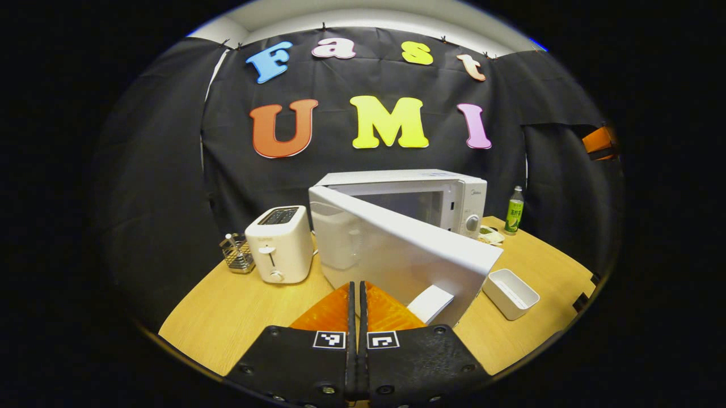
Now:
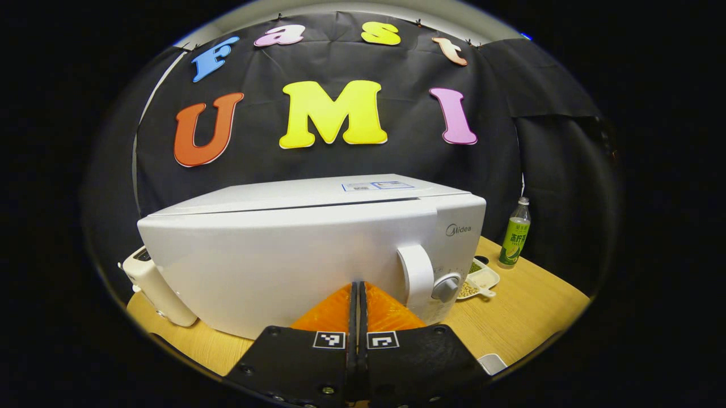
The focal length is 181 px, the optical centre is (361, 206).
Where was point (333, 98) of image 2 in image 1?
[390, 112]
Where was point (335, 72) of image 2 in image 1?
[388, 89]
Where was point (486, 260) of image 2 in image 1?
[496, 229]
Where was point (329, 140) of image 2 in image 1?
[389, 144]
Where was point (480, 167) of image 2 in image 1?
[494, 165]
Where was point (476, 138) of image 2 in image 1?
[491, 144]
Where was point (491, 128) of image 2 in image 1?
[503, 134]
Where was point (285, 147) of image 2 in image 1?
[357, 147]
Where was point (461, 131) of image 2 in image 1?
[480, 138]
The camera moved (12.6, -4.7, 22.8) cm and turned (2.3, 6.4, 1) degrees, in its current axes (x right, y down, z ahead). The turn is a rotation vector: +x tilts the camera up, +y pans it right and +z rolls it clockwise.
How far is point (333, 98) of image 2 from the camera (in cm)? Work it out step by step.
In image 1: (390, 112)
Lens distortion: too large to triangulate
Depth by eye ~ 48.8 cm
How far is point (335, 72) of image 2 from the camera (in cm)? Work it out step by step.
In image 1: (388, 89)
Lens distortion: too large to triangulate
Depth by eye ~ 46.1 cm
